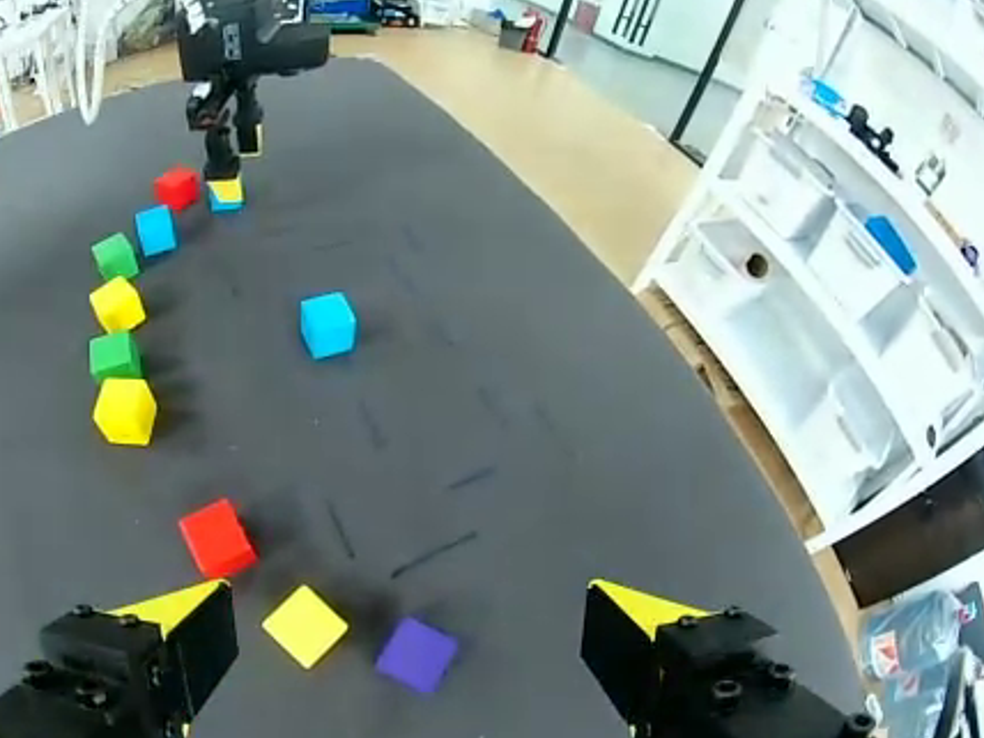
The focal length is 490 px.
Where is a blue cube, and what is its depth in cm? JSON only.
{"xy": [327, 318], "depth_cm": 31.3}
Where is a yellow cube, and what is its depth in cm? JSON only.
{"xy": [302, 624], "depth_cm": 21.2}
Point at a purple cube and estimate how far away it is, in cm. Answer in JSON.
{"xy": [419, 651], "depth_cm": 21.5}
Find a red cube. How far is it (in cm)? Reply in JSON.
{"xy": [214, 536], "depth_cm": 22.6}
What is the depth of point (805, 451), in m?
1.173
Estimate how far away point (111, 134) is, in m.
0.457
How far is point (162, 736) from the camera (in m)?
0.062
